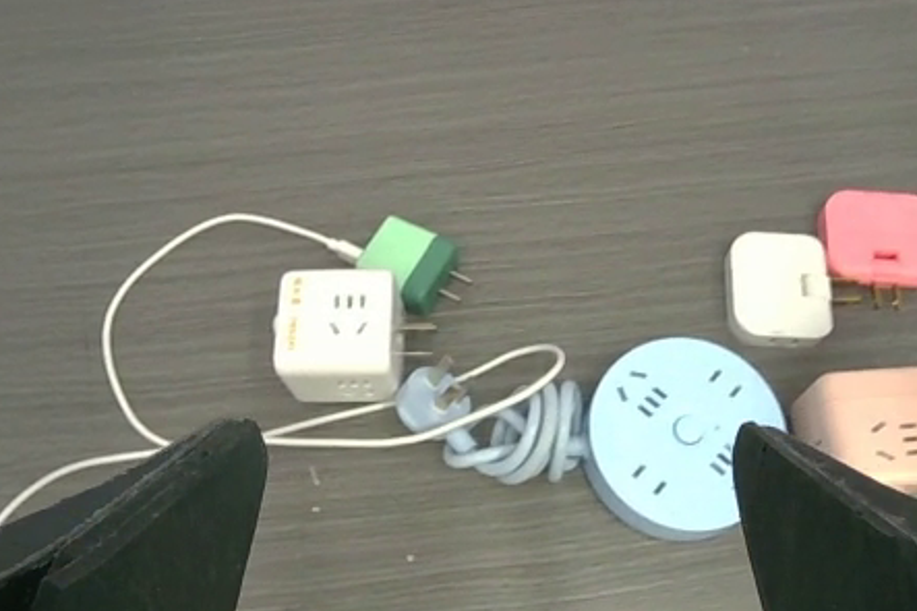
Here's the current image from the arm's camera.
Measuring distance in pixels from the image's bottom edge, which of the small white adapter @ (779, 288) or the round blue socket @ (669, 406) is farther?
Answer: the small white adapter
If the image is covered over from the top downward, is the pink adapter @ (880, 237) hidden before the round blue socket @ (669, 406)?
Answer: yes
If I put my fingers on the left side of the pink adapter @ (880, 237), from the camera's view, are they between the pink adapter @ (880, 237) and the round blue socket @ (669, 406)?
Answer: yes
